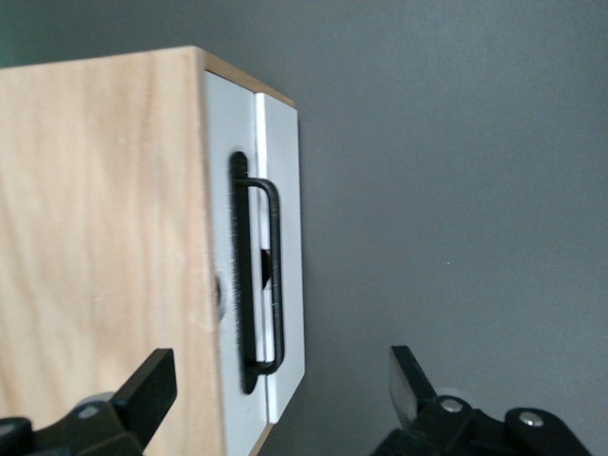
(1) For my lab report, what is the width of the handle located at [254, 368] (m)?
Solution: 0.037 meters
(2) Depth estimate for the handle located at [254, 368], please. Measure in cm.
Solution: 31.7 centimeters
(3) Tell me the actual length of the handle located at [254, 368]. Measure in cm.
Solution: 16.8 centimeters
